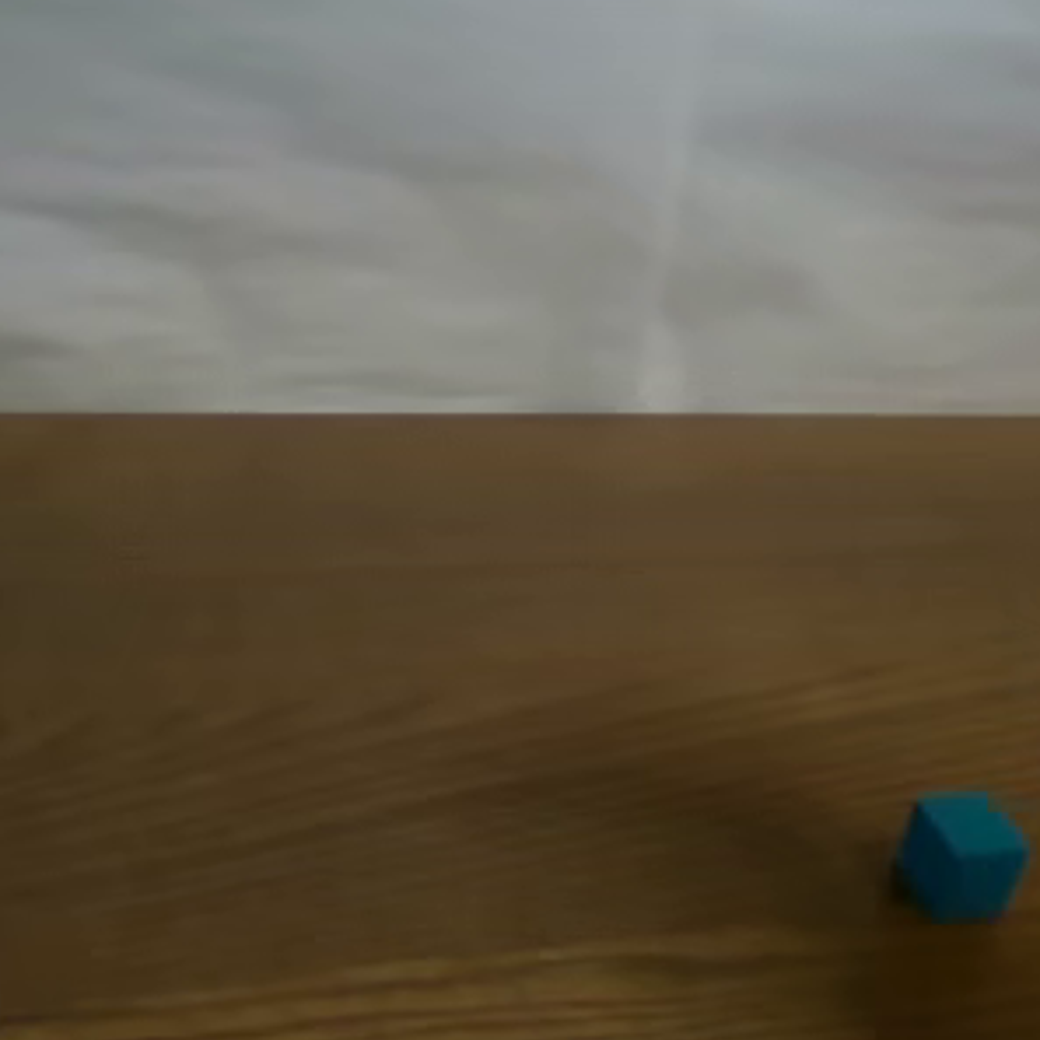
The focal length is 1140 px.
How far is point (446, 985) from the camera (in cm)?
31.0
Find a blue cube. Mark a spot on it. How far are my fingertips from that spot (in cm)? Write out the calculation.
Where the fingertips would meet: at (517, 969), depth ≈ 9.6 cm
Blue cube: at (964, 856), depth ≈ 34.0 cm
Forward = object depth - fingertip depth = 34.0 - 9.6 = 24.4 cm
Right of the fingertips ≈ 13.5 cm
Down from the fingertips ≈ 5.7 cm
Total distance = √(forward² + right² + down²) = √(24.4² + 13.5² + 5.7²) = 28.5 cm
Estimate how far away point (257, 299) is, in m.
0.599
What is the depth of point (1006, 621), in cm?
51.3
